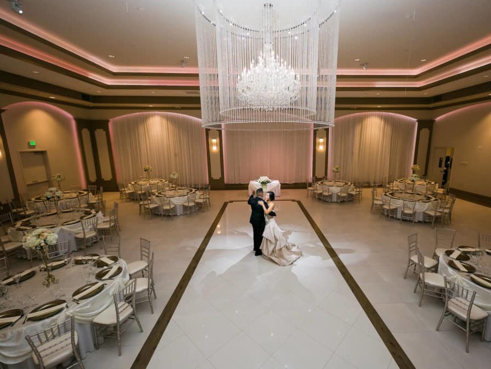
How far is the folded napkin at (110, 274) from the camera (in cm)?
328.3
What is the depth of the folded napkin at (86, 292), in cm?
288.7
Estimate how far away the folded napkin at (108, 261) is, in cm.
362.1
